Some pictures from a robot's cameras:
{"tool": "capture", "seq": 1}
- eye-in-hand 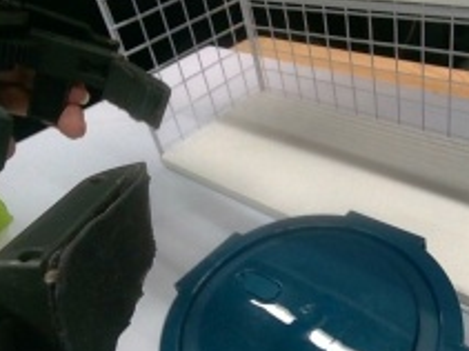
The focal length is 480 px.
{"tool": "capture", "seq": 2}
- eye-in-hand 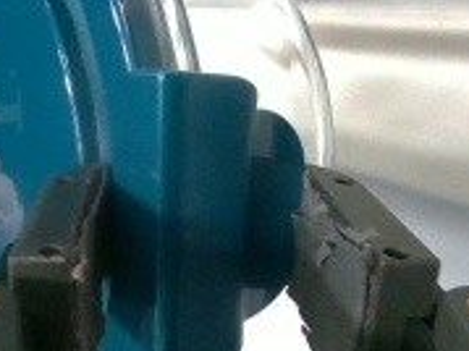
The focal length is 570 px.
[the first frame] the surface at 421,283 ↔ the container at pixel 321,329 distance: 56 mm
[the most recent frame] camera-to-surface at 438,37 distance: 358 mm
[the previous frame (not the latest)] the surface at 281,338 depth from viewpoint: 228 mm
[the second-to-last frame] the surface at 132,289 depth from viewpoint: 88 mm
